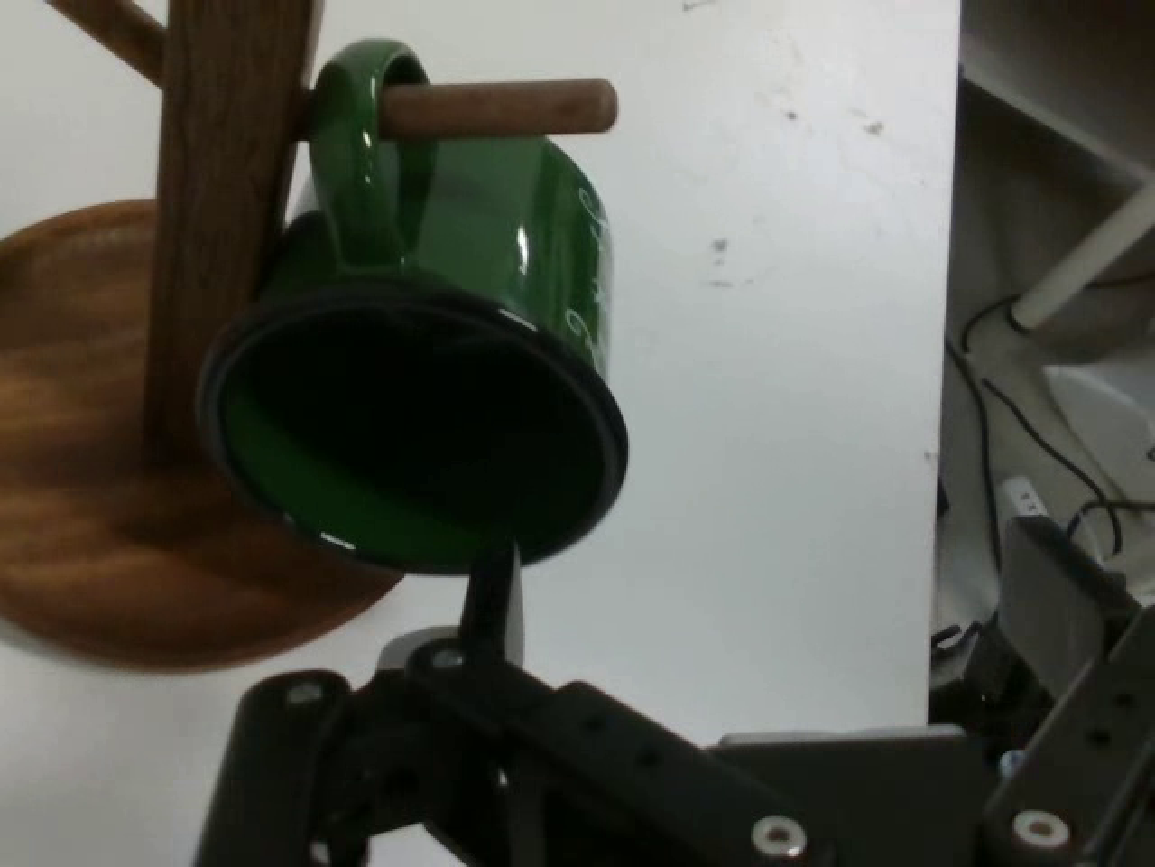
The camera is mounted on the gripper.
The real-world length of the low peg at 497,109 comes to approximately 4.5 cm.
